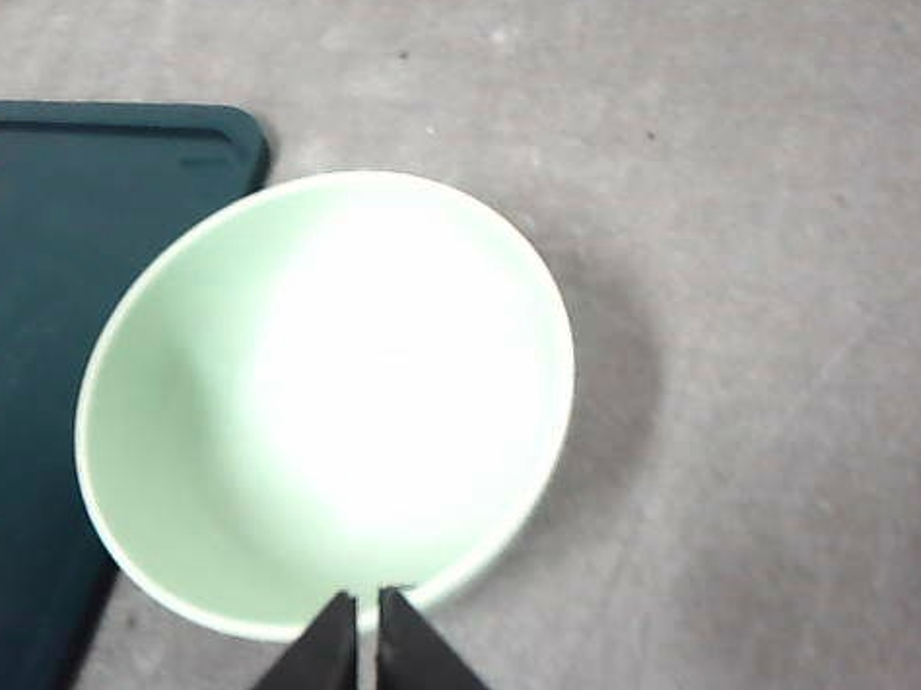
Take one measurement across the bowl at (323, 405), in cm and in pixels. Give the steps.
Actual size ≈ 13.4 cm
Edge pixels: (86, 502), (564, 310)
Size in the image = √((564 - 86)² + (502 - 310)²) = 515 px
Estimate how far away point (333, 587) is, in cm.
25.3
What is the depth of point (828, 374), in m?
0.255
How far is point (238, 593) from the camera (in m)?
0.231
